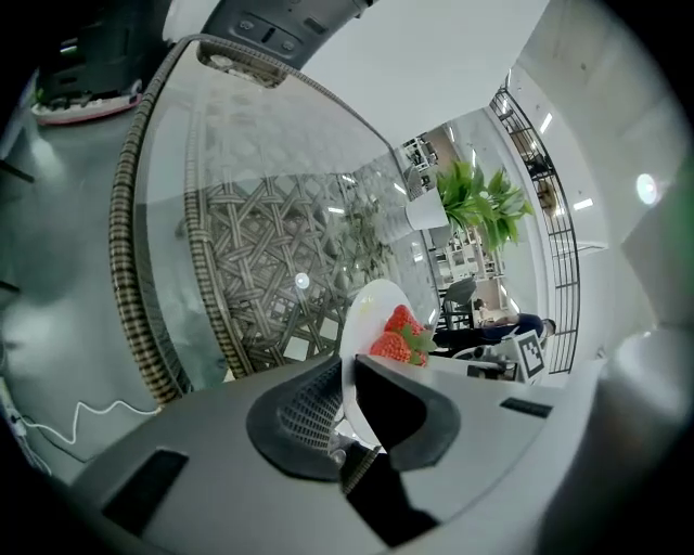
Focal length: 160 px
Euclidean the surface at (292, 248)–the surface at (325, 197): 9.3 centimetres
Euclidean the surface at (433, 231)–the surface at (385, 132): 195.3 centimetres
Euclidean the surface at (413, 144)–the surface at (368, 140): 640.1 centimetres
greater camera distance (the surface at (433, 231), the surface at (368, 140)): The surface at (433, 231)
